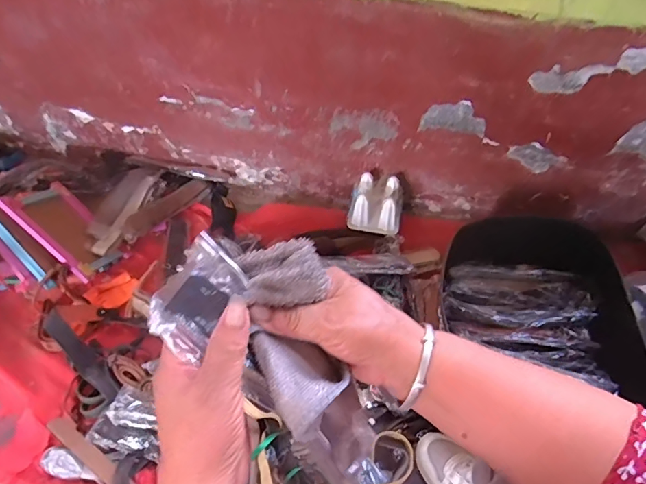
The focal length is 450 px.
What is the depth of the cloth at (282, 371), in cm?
30.6
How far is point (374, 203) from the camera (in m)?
1.023
